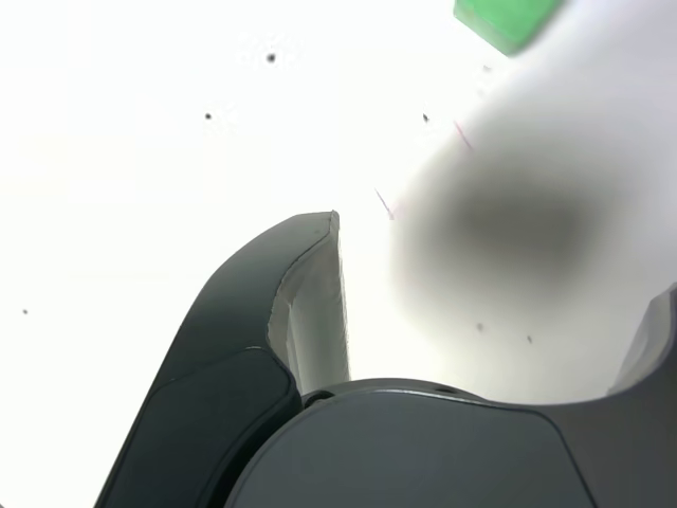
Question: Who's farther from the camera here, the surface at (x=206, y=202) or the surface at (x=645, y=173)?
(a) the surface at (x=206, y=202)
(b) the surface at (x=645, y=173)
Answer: a

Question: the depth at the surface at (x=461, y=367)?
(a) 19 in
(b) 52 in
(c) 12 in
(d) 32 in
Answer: c

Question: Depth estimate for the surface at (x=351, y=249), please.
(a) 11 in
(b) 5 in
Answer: a

